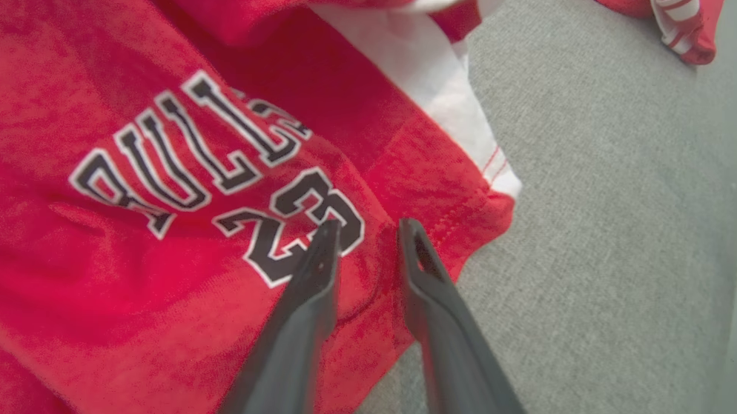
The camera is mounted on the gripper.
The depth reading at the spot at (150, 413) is 7.3 centimetres.
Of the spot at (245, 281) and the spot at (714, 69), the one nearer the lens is the spot at (245, 281).
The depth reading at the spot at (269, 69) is 9.4 centimetres.
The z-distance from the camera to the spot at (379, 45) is 10.1 centimetres.
